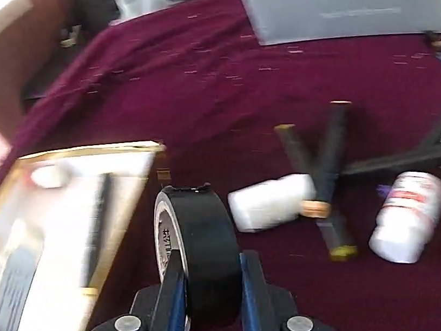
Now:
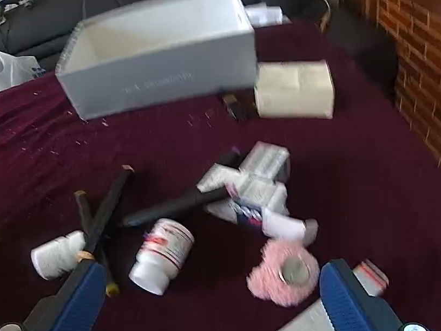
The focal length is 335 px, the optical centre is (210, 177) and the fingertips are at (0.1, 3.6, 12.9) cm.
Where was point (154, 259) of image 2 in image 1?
[413, 220]
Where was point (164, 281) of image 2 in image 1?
[420, 247]
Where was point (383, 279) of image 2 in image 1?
out of view
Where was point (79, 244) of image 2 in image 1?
[304, 191]
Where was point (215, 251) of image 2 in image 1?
out of view
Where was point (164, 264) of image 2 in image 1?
[425, 226]
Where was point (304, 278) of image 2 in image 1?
out of view
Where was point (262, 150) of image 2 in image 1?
out of view
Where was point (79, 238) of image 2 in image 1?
[302, 184]
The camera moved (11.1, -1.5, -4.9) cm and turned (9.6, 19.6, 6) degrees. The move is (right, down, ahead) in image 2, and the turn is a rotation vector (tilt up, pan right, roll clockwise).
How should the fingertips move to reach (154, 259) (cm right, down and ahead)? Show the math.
Match in image 1: (413, 220)
Lens distortion: too large to triangulate
Depth by eye ≈ 26.3 cm
Right of the camera ≈ -4.5 cm
Down from the camera ≈ 6.7 cm
From the fingertips = (right, down, depth) - fingertips = (-4.5, 6.7, 26.3) - (0.1, 3.6, 12.9) = (-4.6, 3.1, 13.4) cm
Is that point where the fingertips would close? no
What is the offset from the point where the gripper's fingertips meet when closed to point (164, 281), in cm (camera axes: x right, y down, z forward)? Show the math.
Match in image 1: (420, 247)
Lens distortion: too large to triangulate
Depth by eye ≈ 25.9 cm
Right of the camera ≈ -3.7 cm
Down from the camera ≈ 8.4 cm
From the fingertips = (right, down, depth) - fingertips = (-3.7, 8.4, 25.9) - (0.1, 3.6, 12.9) = (-3.8, 4.8, 13.0) cm
Is that point where the fingertips would close? no
